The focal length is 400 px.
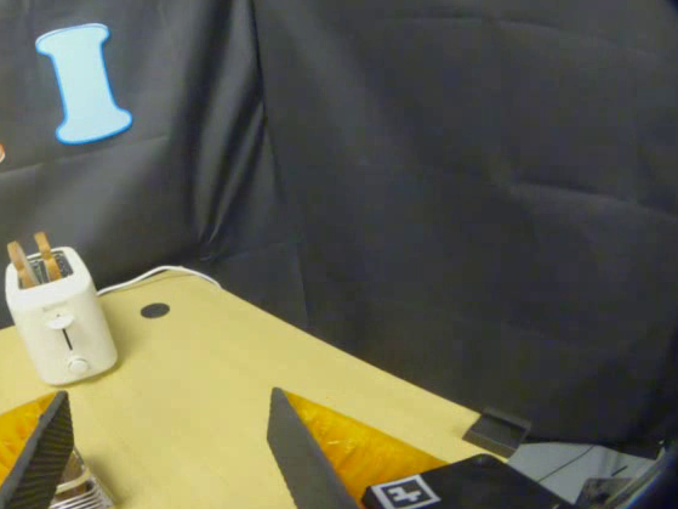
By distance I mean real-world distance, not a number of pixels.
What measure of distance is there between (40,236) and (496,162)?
851mm

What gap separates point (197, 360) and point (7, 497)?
1.767 feet

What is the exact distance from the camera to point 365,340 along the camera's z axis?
3.421 feet

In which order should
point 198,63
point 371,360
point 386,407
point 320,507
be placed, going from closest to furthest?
1. point 320,507
2. point 386,407
3. point 198,63
4. point 371,360

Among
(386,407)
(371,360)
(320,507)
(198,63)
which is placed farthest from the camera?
(371,360)

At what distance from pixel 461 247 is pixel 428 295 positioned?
154 millimetres

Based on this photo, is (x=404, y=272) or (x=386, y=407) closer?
(x=386, y=407)

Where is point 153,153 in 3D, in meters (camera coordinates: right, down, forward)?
(-0.396, -0.259, 0.761)

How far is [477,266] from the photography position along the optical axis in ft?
2.712

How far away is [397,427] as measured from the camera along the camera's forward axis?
446 mm

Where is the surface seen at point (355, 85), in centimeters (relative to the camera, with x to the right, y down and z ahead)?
(7.2, -42.7, 83.1)

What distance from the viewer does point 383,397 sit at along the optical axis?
500 mm

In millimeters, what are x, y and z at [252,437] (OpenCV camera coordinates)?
(-82, 248, 414)

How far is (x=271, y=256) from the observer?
1070 millimetres

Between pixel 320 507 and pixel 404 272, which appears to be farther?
pixel 404 272

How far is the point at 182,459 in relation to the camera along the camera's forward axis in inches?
14.28

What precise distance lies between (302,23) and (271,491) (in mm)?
1040

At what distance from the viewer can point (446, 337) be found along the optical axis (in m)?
0.908

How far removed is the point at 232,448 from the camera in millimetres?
392

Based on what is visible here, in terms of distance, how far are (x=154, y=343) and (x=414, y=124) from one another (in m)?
0.712

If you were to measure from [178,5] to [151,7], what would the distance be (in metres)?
0.079

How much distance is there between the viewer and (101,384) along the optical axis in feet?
1.512

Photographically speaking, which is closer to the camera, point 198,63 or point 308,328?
point 198,63
